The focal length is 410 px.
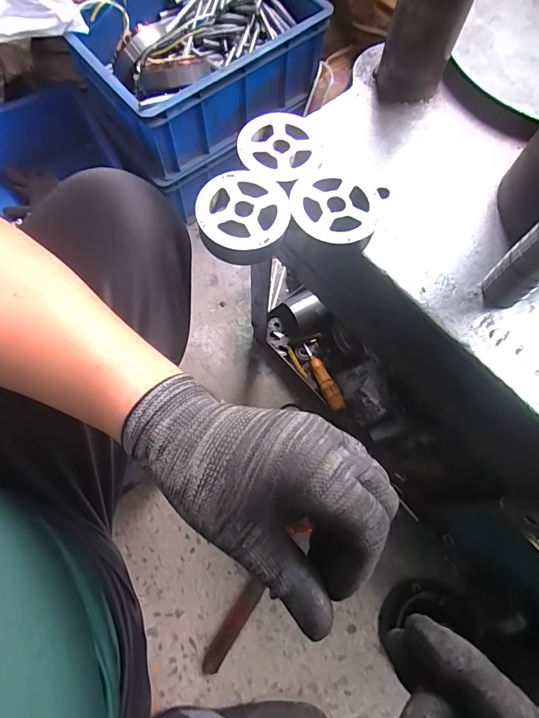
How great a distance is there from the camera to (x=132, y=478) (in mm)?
659

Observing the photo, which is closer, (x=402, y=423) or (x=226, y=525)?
(x=226, y=525)

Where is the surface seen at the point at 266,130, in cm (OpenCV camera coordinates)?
(-0.3, -21.2, 38.4)

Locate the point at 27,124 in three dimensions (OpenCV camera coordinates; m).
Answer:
(-0.497, -0.482, 0.841)

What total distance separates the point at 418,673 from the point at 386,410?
0.542 meters

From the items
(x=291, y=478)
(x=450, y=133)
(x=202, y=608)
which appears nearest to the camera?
(x=291, y=478)

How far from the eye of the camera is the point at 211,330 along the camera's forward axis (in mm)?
830

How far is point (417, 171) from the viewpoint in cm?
40.9

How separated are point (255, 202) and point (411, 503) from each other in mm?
599

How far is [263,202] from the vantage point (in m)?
0.352

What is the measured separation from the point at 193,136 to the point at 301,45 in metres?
0.255

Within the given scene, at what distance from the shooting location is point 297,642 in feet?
2.149

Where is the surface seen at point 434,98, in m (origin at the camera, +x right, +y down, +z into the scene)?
(0.172, -0.271, 0.433)

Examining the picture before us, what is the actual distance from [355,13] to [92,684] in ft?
3.531

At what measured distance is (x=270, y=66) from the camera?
2.413 ft

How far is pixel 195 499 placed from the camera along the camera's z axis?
21.0cm

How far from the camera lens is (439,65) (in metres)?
0.402

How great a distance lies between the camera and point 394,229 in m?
0.380

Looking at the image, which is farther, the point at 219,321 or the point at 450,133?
the point at 219,321

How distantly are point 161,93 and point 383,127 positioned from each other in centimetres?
41.8

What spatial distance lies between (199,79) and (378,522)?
0.724 metres

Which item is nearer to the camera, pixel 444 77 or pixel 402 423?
pixel 444 77

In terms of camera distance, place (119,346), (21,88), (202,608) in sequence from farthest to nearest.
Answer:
(21,88), (202,608), (119,346)
